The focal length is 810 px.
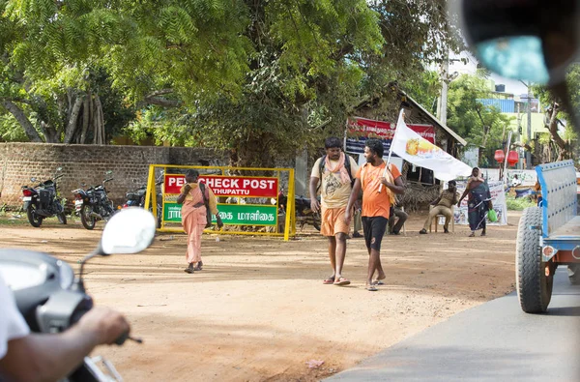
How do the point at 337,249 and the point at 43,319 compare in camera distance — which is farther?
the point at 337,249

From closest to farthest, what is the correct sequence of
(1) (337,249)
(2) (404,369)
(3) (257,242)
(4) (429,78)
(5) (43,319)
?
(5) (43,319) < (2) (404,369) < (1) (337,249) < (3) (257,242) < (4) (429,78)

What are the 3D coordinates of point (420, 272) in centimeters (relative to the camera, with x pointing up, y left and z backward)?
(-117, -189, -1167)

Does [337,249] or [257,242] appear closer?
[337,249]

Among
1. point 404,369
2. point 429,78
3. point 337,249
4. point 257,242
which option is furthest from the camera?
point 429,78

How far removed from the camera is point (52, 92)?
21.2m

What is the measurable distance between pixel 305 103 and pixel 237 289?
897 centimetres

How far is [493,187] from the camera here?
76.8 feet

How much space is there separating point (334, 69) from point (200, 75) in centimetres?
348

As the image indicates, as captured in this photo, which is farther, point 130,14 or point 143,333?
point 130,14

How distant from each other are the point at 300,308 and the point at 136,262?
5.03 metres

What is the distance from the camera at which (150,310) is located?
7.71 metres

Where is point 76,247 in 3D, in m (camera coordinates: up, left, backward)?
(-0.99, 3.77, -14.30)

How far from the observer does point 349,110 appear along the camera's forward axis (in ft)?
60.7

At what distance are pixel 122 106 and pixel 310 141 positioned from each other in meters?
10.9

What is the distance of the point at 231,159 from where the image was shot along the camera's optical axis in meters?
18.5

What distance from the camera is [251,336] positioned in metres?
6.69

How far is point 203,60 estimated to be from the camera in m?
12.6

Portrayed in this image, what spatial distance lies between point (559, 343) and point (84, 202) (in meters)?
12.6

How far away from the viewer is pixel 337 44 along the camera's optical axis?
53.2ft

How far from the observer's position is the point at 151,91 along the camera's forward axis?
20016 millimetres

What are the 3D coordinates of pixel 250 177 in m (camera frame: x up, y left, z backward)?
(0.28, 0.80, -16.56)

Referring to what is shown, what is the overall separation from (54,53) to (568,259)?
6567 mm
